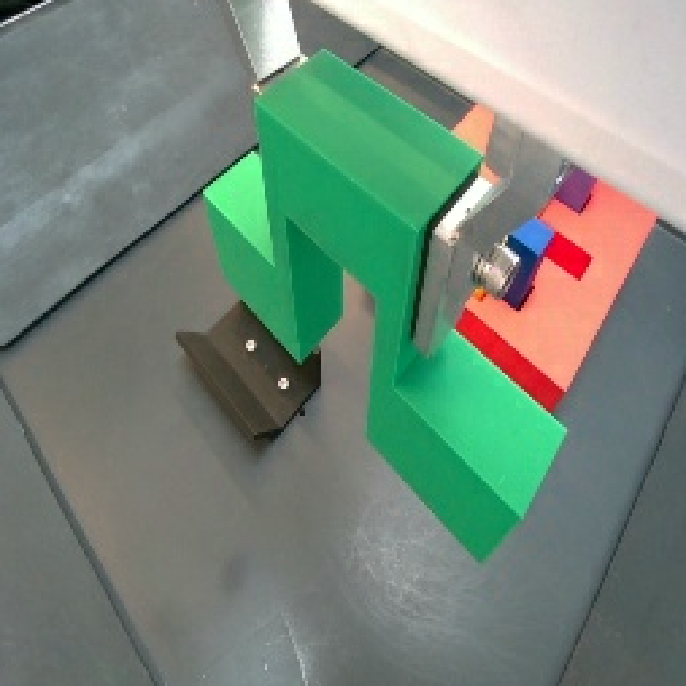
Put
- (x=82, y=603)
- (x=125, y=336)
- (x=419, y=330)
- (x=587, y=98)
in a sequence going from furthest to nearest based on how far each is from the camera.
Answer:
(x=125, y=336) → (x=82, y=603) → (x=419, y=330) → (x=587, y=98)

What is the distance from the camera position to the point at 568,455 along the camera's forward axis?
0.41 meters

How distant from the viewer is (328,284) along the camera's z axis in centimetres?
19.0

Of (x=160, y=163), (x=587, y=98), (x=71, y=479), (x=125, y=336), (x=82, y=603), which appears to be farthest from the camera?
(x=160, y=163)

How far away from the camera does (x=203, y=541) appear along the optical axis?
36.7cm

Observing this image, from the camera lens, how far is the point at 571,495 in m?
0.39

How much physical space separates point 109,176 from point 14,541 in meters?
0.31

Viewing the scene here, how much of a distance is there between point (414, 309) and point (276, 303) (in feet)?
0.26

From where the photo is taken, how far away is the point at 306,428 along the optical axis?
0.41 metres

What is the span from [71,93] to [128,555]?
15.34 inches

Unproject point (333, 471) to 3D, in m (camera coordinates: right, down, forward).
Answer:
(-0.009, 0.090, 0.396)

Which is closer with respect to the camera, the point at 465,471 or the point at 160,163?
the point at 465,471

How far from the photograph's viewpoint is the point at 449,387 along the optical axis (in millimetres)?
147

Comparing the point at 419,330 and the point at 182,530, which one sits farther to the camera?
the point at 182,530

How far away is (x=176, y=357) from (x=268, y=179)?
0.34 m

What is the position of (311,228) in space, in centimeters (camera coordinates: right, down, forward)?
(-1.0, -2.8, 13.7)

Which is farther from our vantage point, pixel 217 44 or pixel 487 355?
pixel 217 44

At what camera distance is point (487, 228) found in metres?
0.10

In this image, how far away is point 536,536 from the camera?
372 mm

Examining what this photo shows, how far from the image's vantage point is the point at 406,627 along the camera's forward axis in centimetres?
34.1

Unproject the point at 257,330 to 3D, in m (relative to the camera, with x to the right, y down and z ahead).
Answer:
(-0.091, -0.010, 0.452)

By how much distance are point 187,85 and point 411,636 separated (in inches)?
21.07

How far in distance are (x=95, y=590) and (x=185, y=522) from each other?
7.7 centimetres
